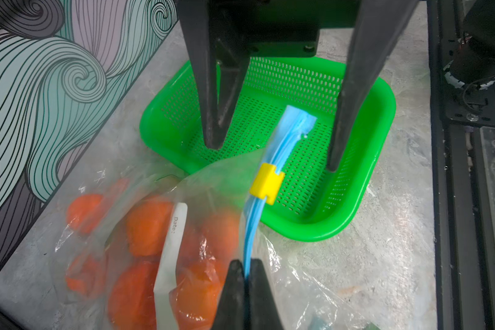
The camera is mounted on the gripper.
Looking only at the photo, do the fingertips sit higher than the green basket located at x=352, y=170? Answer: No.
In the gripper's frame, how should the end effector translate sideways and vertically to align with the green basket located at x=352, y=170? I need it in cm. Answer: Shift 14.2 cm right and 5.7 cm down.
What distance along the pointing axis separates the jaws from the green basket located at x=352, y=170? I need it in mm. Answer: 167 mm from the fingertips.
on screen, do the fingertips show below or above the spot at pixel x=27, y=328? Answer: In the photo, the fingertips are above the spot at pixel x=27, y=328.
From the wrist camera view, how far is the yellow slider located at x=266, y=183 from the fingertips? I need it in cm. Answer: approx 4.1 cm
